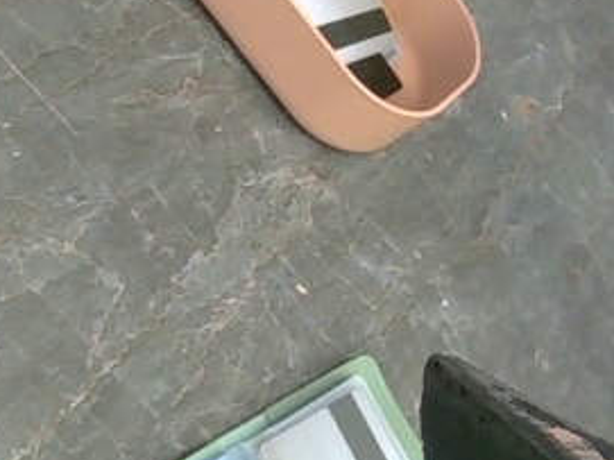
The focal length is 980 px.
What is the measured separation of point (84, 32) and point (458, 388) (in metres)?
0.294

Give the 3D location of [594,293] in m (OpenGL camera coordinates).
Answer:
(0.141, -0.032, -0.521)

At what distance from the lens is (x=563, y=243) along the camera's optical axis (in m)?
0.523

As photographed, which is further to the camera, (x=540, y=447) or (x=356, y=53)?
(x=356, y=53)

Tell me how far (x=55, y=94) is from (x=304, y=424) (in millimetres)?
155

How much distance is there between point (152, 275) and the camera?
1.184ft

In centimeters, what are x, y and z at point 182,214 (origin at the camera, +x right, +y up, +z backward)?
(-5.0, 0.6, -38.1)

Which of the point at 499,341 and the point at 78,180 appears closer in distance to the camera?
the point at 78,180

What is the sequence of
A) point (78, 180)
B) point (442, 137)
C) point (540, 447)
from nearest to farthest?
1. point (540, 447)
2. point (78, 180)
3. point (442, 137)

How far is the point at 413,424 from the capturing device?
41.1cm

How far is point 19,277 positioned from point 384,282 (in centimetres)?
16.9

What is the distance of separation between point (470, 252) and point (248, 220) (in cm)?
12.5

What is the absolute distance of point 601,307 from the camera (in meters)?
0.520

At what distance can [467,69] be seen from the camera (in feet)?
1.520

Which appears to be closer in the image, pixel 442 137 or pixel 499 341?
pixel 499 341

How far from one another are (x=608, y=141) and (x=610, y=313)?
0.376 feet

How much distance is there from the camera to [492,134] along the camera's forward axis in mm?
526

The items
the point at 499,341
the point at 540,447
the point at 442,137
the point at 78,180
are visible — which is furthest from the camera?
the point at 442,137

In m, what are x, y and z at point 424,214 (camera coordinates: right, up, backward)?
(0.052, 0.007, -0.467)

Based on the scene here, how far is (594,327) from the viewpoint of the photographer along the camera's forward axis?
51.0cm

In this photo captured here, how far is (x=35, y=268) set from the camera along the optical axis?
33.2 centimetres

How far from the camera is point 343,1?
1.533 ft

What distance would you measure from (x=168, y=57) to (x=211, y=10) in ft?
0.105
